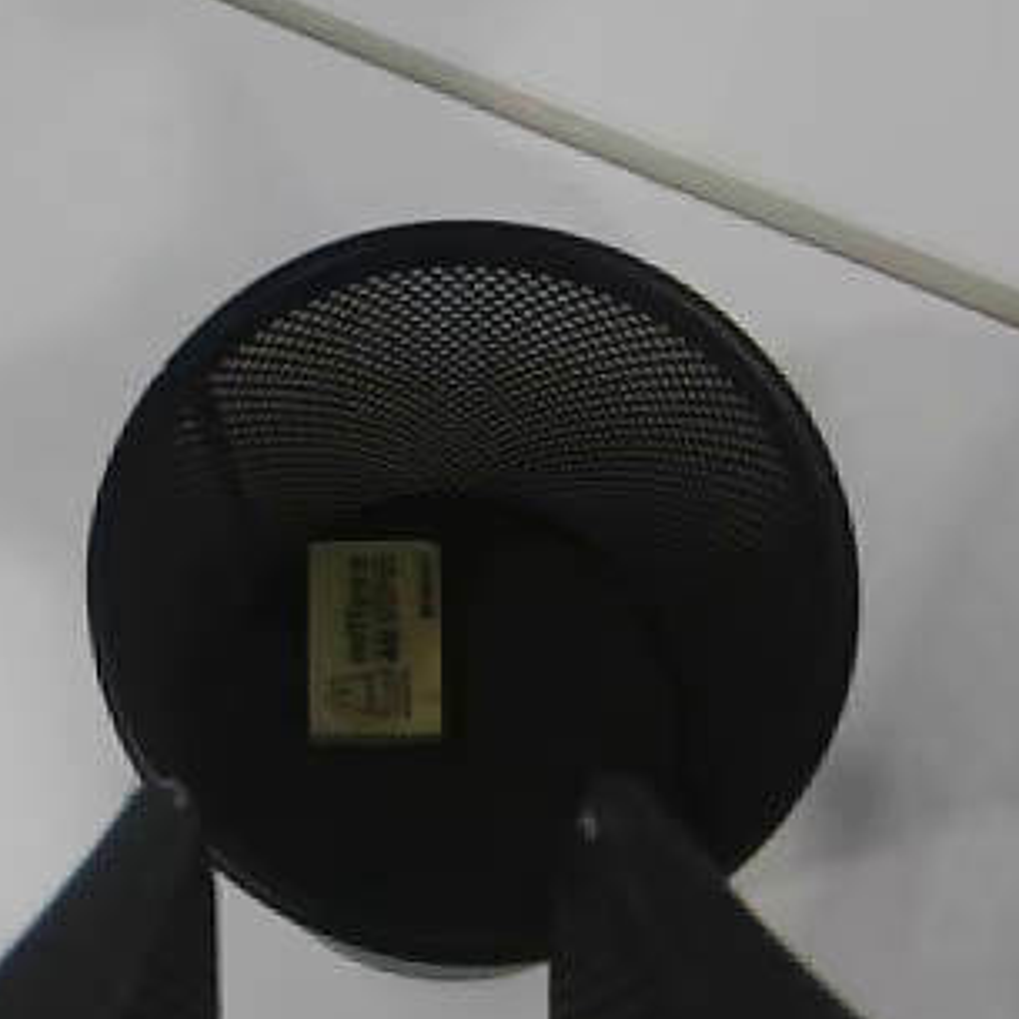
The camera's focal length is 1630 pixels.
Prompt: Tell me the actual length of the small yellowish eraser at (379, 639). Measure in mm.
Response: 33 millimetres

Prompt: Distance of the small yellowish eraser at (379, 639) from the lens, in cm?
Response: 26.3 centimetres

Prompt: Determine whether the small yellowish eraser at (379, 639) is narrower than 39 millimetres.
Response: Yes

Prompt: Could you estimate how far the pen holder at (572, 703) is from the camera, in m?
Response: 0.269 metres

